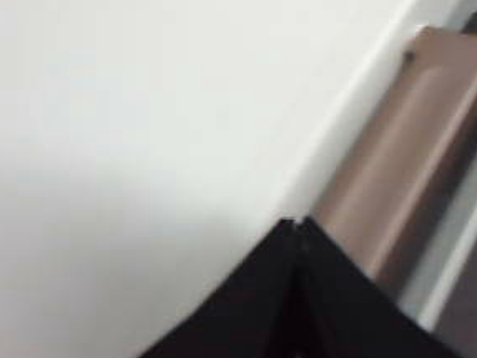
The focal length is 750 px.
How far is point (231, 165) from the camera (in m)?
0.21
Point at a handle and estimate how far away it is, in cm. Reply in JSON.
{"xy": [376, 202], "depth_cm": 20.2}
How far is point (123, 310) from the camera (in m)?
0.19
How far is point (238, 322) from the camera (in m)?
0.09
